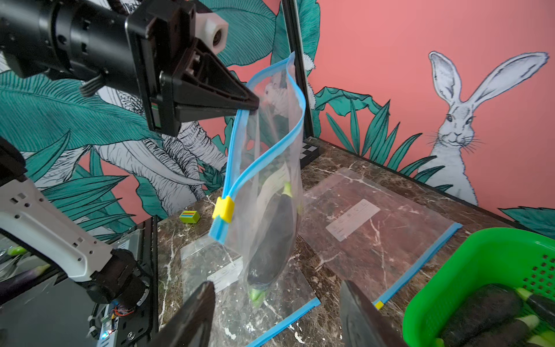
Input: From the eggplant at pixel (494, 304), is the gripper toward the left or right edge of the image?
Output: Left
Input: In the direction the gripper is pointing, would moving 7 cm take the fingertips beyond the green basket at pixel (492, 258)? Yes or no?
Output: No
Input: Which way — right or left — should the gripper move to line up with the green basket at pixel (492, 258)?
Output: Right
